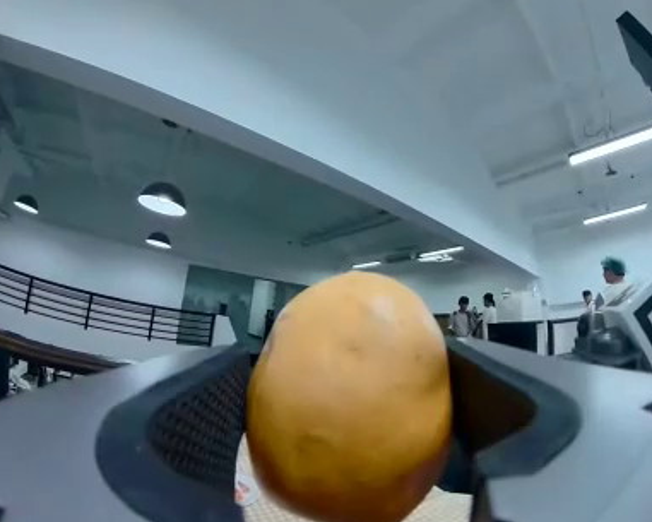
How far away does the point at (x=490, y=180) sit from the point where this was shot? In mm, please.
~3539 mm
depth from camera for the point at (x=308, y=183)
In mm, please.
~4492 mm
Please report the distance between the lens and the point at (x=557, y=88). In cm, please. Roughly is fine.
~191 cm
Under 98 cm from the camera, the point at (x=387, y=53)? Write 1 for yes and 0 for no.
0
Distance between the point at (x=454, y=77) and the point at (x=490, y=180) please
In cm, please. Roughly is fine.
~195 cm
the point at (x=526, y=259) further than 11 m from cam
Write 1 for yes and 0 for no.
0
